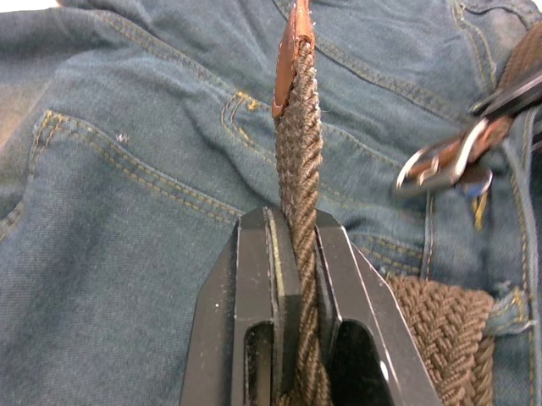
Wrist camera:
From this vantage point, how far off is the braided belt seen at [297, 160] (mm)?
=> 76 mm
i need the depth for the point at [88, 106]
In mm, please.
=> 197 mm
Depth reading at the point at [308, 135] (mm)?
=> 74 mm
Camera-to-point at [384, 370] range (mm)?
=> 51 mm
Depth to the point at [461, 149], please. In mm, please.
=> 152 mm
